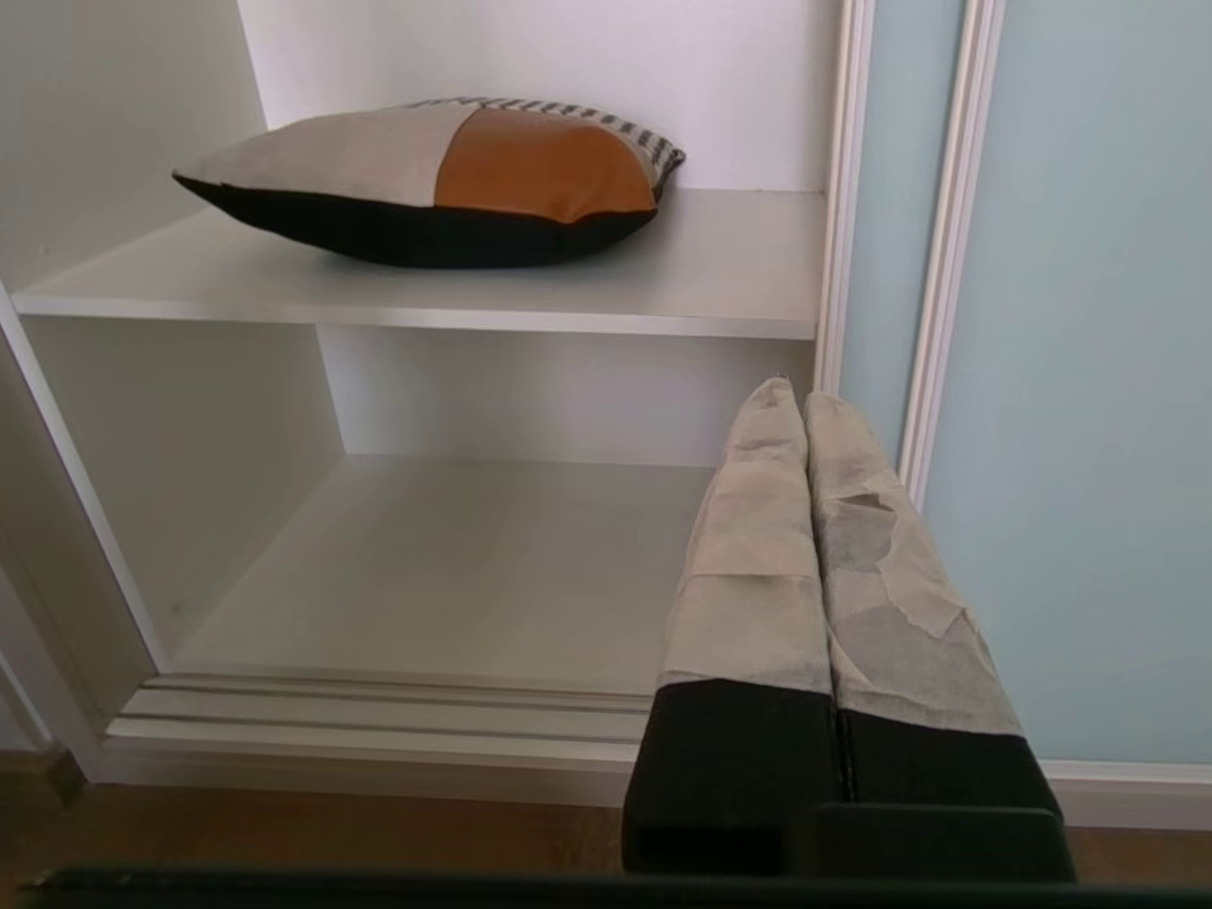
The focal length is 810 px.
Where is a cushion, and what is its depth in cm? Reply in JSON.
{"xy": [457, 181], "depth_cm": 67.5}
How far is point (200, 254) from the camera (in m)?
0.799
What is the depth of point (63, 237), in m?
0.718
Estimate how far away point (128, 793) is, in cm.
88.2
